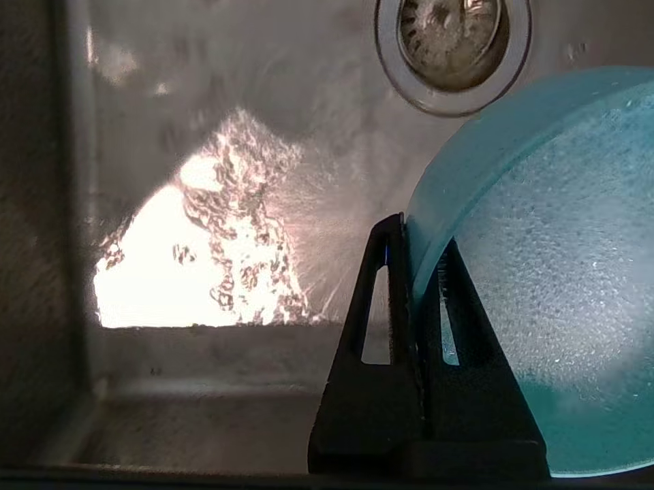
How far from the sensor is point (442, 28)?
289 millimetres

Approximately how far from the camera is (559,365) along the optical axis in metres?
0.164

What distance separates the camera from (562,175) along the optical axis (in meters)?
0.135

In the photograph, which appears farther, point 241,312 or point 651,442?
point 241,312

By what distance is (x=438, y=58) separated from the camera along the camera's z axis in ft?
0.961

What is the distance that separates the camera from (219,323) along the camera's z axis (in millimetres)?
310

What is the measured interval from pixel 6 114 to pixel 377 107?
0.198 meters

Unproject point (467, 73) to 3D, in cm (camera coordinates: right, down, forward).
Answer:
(9.7, -11.8, 29.8)

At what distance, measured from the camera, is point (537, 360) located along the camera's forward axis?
16.4 cm

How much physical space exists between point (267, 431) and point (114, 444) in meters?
0.090

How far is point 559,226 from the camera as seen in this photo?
0.146 meters

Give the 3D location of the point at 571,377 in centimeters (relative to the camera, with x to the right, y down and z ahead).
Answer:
(9.5, 5.1, 16.4)

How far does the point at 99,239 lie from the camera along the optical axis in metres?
0.278

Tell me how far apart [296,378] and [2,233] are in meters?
0.202

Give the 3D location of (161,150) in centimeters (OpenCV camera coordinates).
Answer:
(-9.9, -5.7, 27.5)

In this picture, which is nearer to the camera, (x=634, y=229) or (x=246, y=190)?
(x=634, y=229)

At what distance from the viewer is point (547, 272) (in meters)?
0.154

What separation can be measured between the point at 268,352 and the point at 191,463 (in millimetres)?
86

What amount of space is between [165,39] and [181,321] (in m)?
0.174

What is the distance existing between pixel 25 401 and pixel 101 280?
8.0 centimetres

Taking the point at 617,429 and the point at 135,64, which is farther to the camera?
the point at 135,64
